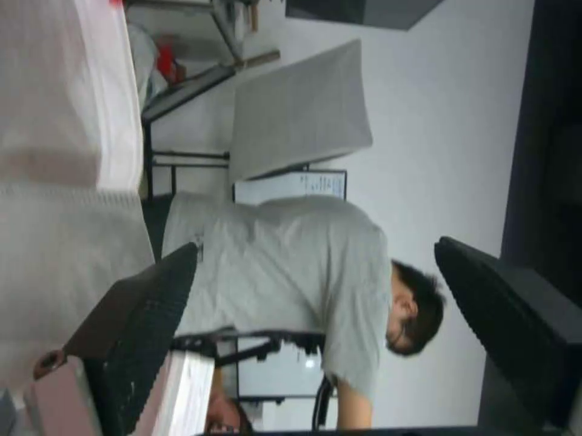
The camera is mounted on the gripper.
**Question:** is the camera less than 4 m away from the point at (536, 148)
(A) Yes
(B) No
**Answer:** (A) Yes

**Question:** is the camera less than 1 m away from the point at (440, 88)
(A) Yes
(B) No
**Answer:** (B) No

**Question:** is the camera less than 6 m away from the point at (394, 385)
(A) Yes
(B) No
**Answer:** (A) Yes

